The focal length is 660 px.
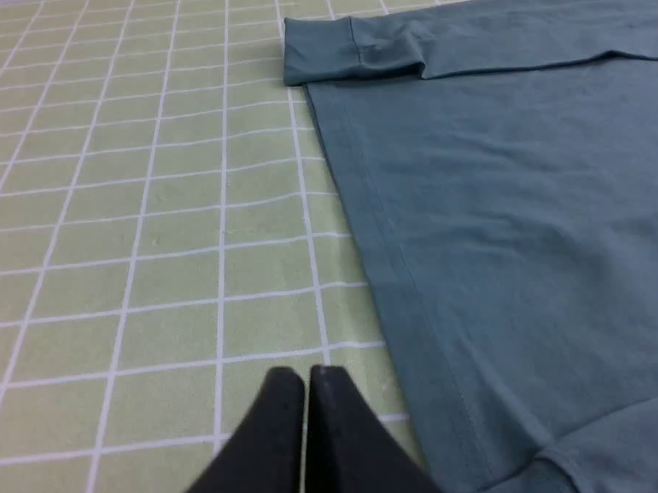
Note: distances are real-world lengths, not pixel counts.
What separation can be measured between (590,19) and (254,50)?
0.265 metres

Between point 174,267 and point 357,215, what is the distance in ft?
0.337

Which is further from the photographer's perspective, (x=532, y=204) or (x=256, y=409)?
(x=532, y=204)

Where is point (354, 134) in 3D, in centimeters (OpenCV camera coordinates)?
(1.6, -7.3, 42.9)

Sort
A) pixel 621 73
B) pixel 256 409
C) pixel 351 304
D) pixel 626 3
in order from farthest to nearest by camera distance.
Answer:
pixel 626 3
pixel 621 73
pixel 351 304
pixel 256 409

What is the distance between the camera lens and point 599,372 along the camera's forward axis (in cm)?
27.6

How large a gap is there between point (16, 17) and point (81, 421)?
1.702ft

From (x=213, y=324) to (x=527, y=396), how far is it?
0.140 m

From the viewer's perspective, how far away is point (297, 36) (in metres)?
0.531

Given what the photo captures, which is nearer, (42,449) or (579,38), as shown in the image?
(42,449)

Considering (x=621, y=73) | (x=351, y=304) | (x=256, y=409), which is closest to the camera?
(x=256, y=409)

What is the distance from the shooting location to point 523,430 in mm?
256

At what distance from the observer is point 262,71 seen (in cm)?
51.1

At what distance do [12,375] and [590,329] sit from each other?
0.255 metres

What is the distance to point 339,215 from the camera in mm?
366

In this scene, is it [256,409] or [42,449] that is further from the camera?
[42,449]

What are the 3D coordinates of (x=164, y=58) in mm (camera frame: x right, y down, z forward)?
(-136, -156, 541)

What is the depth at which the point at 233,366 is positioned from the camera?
28.7 cm

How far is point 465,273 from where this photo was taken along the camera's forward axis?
1.065ft

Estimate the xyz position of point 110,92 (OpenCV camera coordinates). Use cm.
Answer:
(-16.7, -11.9, 50.0)

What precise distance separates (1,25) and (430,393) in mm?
571

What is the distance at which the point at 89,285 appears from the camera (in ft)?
1.090

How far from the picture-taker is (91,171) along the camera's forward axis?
41.5cm
